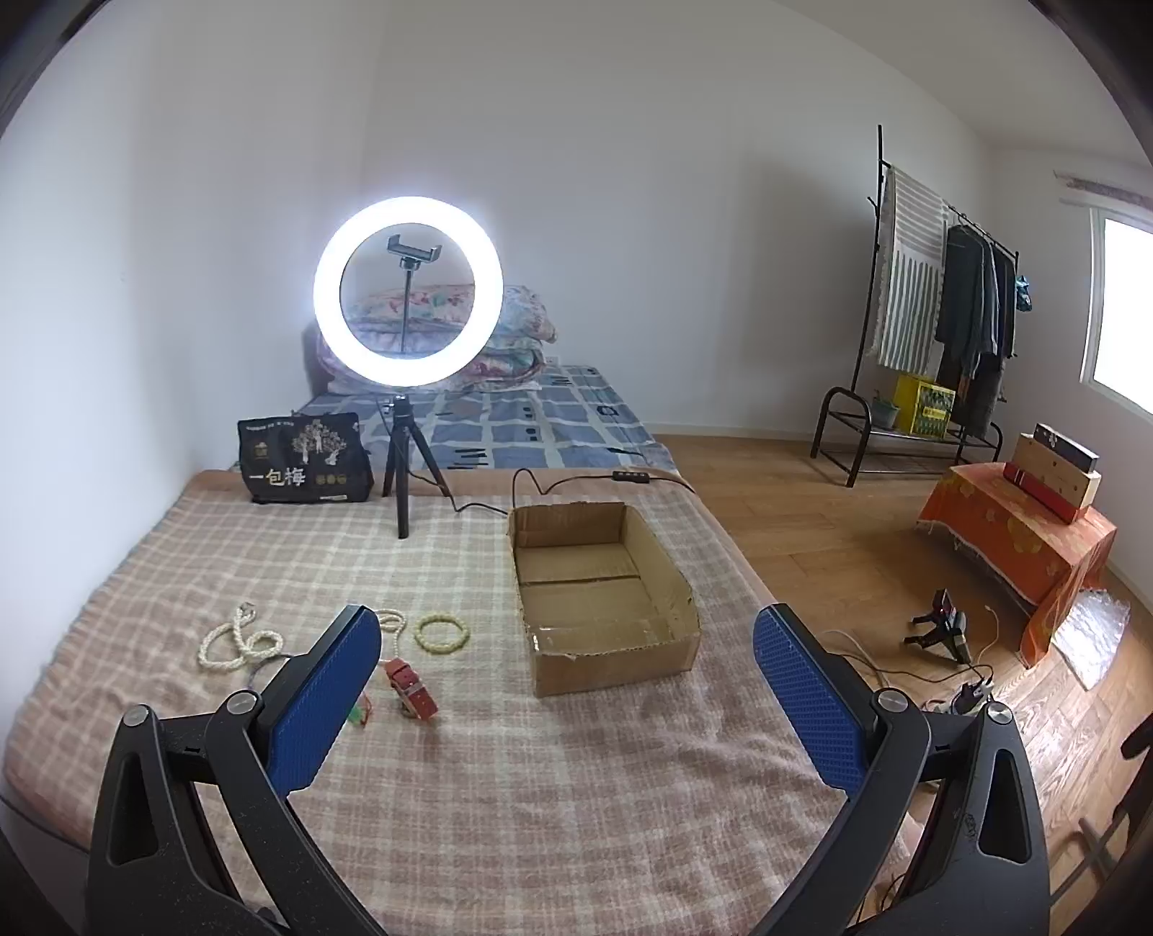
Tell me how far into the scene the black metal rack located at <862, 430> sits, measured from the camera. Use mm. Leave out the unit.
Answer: 1571
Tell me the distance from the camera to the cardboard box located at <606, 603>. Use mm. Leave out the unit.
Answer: 504
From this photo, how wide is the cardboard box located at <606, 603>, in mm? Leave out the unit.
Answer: 186
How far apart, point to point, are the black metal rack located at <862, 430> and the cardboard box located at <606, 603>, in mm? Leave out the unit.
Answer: 1646
